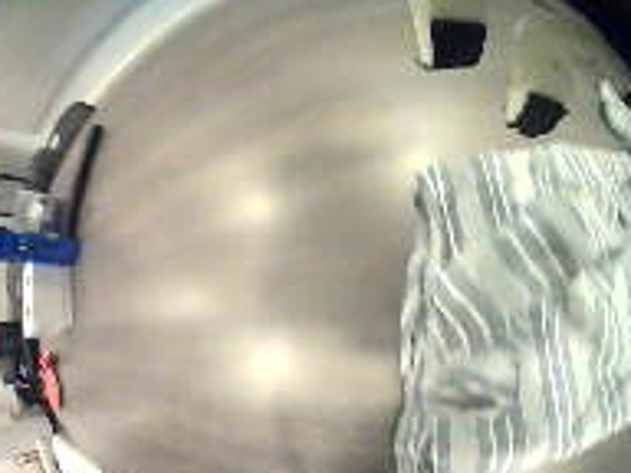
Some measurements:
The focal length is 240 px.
From where this photo was taken, how far away is the surface at <139, 408>?
255 millimeters.
What's the distance from my viewpoint to the surface at <284, 244>?
245 millimeters.
I'm wondering how far the surface at <317, 303> is from the surface at <159, 310>.
228 millimeters.
Which is the more distant of the surface at <159, 310> and the surface at <317, 303>?
The surface at <159, 310>.
what is distance between the surface at <139, 408> and the surface at <284, 244>
347 millimeters.
Please give distance of the surface at <123, 261> from the surface at <356, 458>.
447 millimeters.
Say the depth of the surface at <123, 261>.
347 millimeters.
